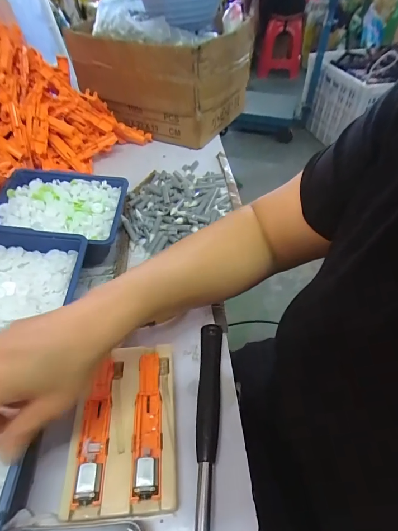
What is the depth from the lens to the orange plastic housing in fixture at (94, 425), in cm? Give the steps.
Edge pixels: (104, 361), (86, 506)
Actual size across the line of sight ≈ 13.0 cm
Size in pixels = √((104 − 86)² + (506 − 361)²) = 146 px
Focal length ≈ 310 px
Distance = focal length × actual size ÷ size in pixels = 310 × 13.0 ÷ 146 = 27.6 cm
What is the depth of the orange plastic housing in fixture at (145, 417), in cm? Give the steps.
Edge pixels: (148, 352), (146, 499)
Actual size across the line of sight ≈ 13.2 cm
Size in pixels = √((148 − 146)² + (499 − 352)²) = 147 px
Distance = focal length × actual size ÷ size in pixels = 310 × 13.2 ÷ 147 = 27.8 cm
